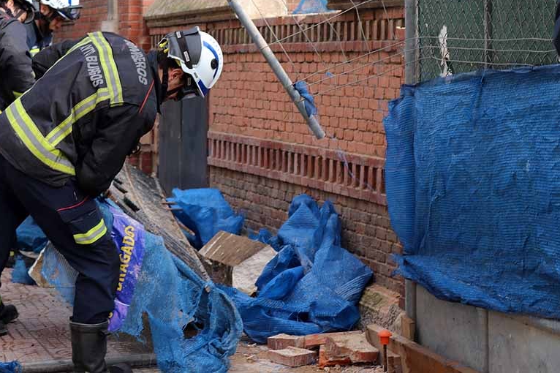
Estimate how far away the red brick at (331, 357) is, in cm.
610.5
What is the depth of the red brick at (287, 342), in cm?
635.5
